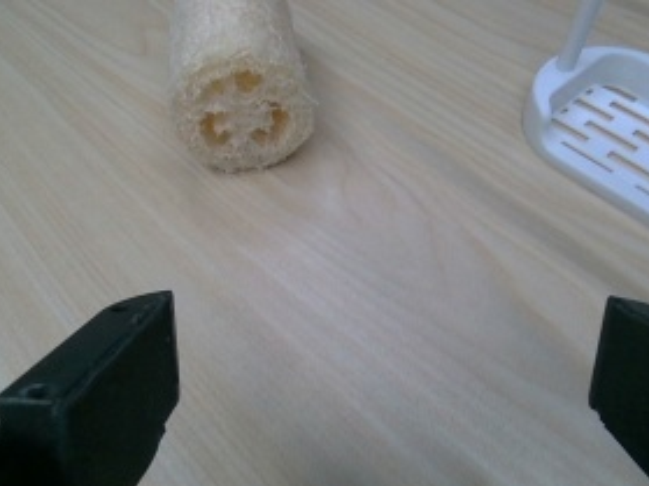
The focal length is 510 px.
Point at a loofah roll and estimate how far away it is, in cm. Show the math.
Pixel: (240, 98)
Edge pixels: (173, 86), (305, 86)
Span in pixels = 305 - 173 = 132 px
Physical span: about 4.2 cm
Depth = focal length * physical span / span in pixels = 510 * 4.2 / 132 = 16.2 cm
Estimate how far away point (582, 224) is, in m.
0.18
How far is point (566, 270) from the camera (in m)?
0.17
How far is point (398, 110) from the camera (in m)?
0.21
